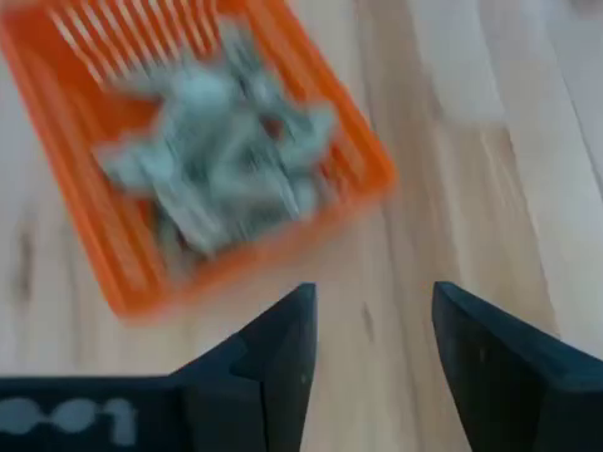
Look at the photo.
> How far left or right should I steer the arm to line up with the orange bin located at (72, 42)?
0.139 m to the left
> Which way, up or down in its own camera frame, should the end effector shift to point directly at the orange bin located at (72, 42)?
up
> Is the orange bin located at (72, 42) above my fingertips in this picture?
yes
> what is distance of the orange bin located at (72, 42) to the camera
0.191 m
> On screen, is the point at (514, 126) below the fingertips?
no
